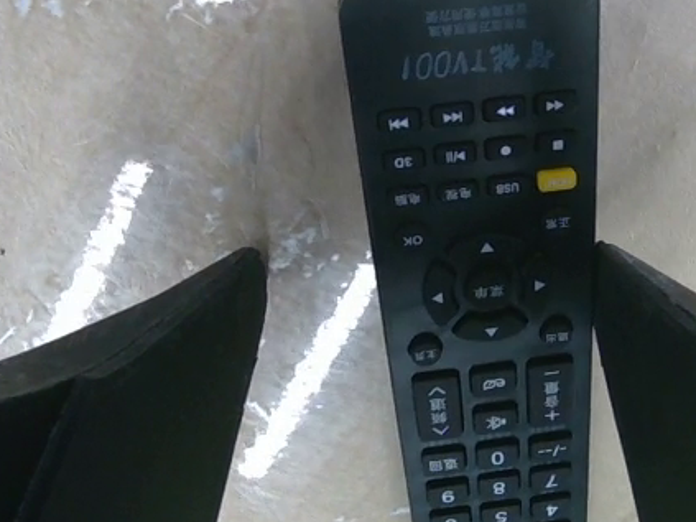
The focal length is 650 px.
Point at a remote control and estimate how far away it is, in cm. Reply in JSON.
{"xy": [473, 48], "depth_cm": 11.7}
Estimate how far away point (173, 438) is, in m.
0.095
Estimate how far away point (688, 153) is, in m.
0.157
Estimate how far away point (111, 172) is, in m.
0.140
